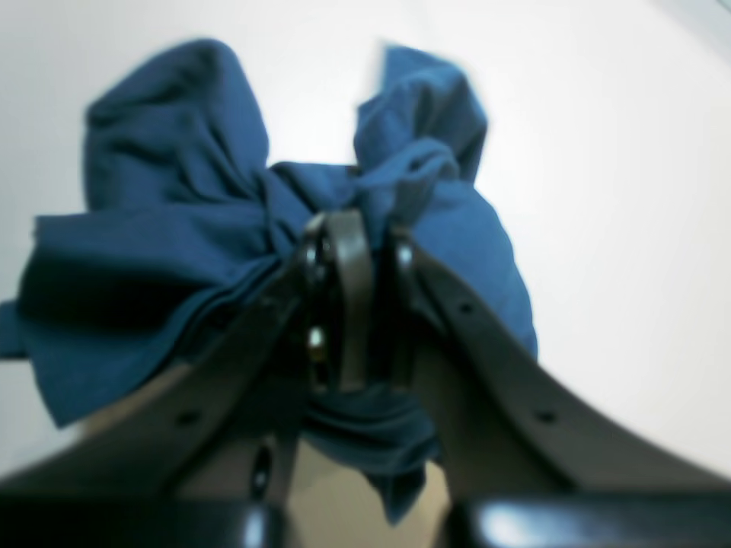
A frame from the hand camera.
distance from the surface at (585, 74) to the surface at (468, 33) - 0.096 meters.
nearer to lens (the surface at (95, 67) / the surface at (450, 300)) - The surface at (450, 300).
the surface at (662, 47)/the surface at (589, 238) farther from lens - The surface at (662, 47).
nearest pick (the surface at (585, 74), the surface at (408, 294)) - The surface at (408, 294).
